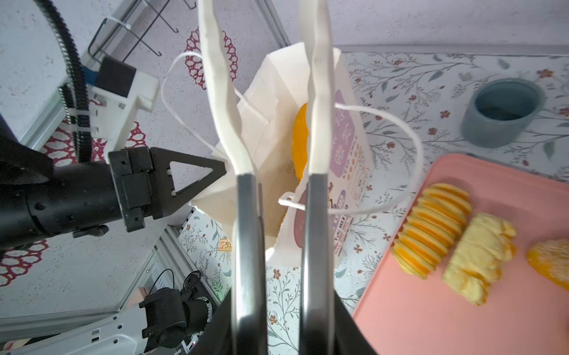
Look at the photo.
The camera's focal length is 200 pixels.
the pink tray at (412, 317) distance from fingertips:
32 cm
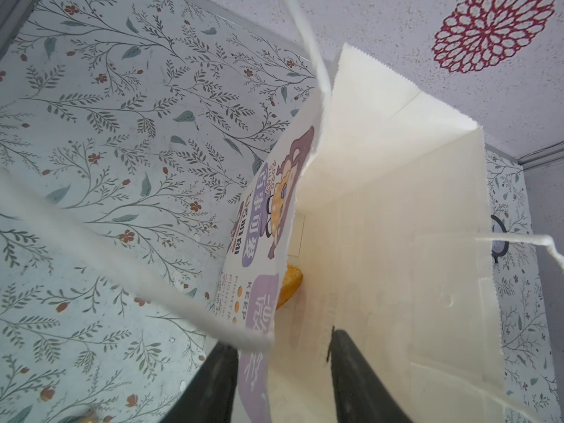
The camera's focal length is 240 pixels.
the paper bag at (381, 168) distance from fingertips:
17 cm
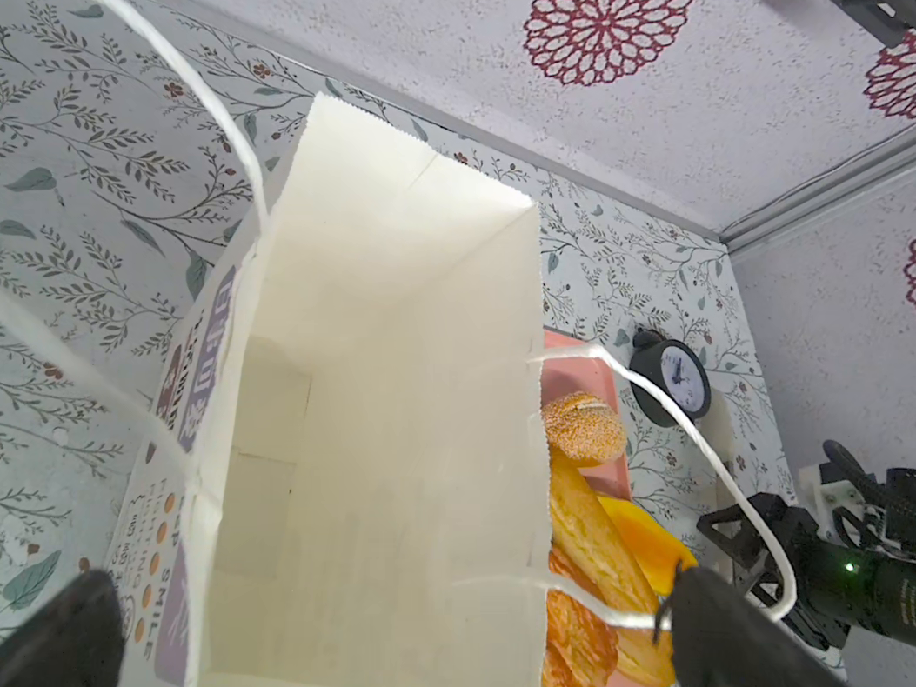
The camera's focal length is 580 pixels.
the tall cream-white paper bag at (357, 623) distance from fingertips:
23 cm
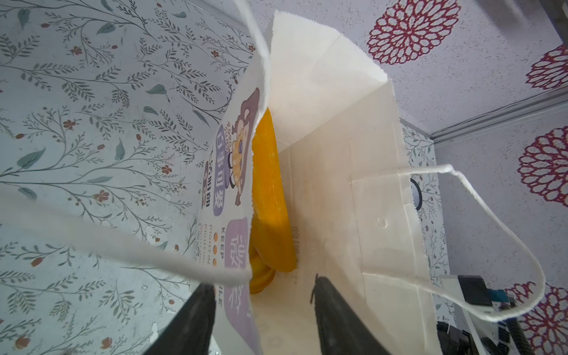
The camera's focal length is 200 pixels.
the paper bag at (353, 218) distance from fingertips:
12 cm
